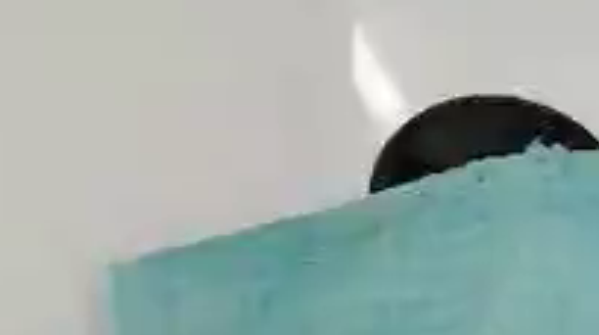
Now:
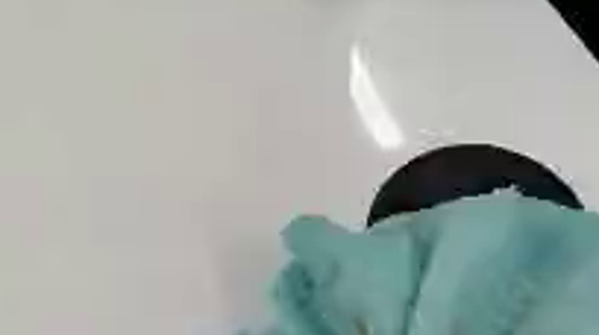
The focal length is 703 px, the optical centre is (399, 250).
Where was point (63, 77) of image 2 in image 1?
[26, 21]
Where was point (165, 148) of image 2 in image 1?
[141, 100]
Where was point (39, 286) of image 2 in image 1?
out of view
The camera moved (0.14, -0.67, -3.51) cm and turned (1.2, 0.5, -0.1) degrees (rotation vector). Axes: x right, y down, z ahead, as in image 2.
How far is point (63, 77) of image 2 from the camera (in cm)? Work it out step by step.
In image 1: (26, 21)
Lens distortion: small
With the camera's turn undone = (26, 21) rotated by (-1.2, -0.5, 0.1) degrees = (21, 36)
Disparity in x = 21 - 63 = -42 px
Pixels from centre = 21 - 399 = -378 px
Depth = (focal length × move right - pixels from centre × move ahead) / disparity = (703 × 0.14 - (-378) × (-3.51)) / (-42) = (98.42 - 1326.78) / (-42) = -1228.36 / (-42) = 29.2 cm
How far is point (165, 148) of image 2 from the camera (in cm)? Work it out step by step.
In image 1: (141, 100)
Lens distortion: small
With the camera's turn undone = (141, 100) rotated by (-1.2, -0.5, 0.1) degrees = (135, 114)
Disparity in y = 114 - 148 = -34 px
Pixels from centre = 114 - 250 = -136 px
Depth = (focal length × move down - pixels from centre × move ahead) / disparity = (703 × (-0.67) - (-136) × (-3.51)) / (-34) = (-471.01 - 477.36) / (-34) = -948.37 / (-34) = 27.9 cm
